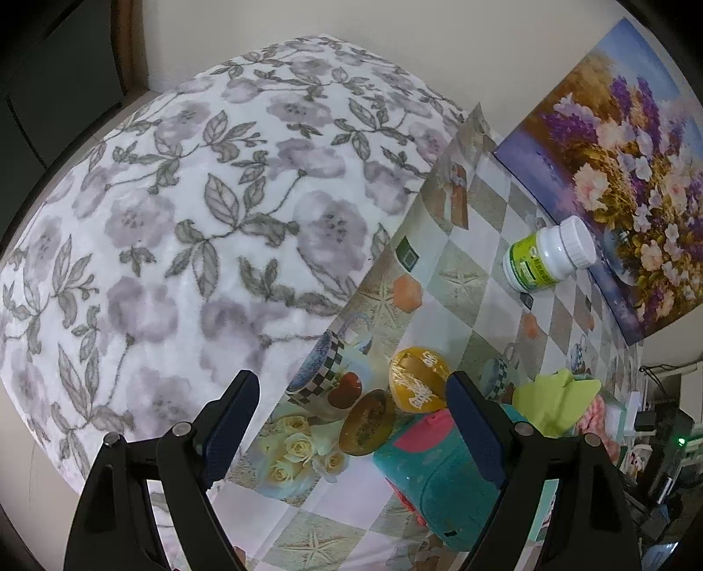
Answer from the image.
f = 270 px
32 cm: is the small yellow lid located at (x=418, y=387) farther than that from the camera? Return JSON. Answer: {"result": false}
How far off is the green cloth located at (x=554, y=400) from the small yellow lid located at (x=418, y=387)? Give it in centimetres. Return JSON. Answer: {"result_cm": 22.1}
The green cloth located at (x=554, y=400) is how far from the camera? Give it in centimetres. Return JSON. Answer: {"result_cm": 23.5}
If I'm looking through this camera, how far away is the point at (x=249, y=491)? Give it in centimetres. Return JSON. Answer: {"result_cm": 13.1}
